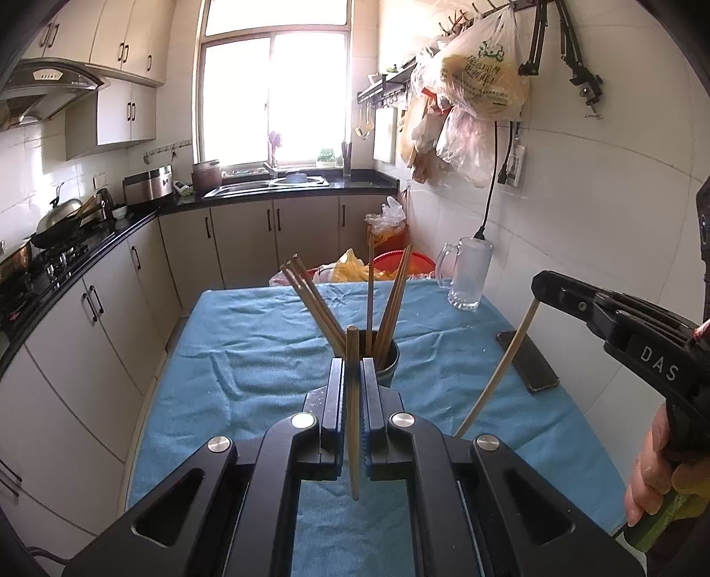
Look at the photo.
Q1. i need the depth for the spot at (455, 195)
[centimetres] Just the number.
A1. 91.9

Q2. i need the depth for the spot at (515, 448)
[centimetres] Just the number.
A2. 29.6

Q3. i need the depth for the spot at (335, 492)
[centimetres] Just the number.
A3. 26.0

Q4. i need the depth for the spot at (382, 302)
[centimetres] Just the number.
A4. 61.2

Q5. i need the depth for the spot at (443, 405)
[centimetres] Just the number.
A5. 37.5

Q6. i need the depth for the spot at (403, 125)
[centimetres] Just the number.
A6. 112.3

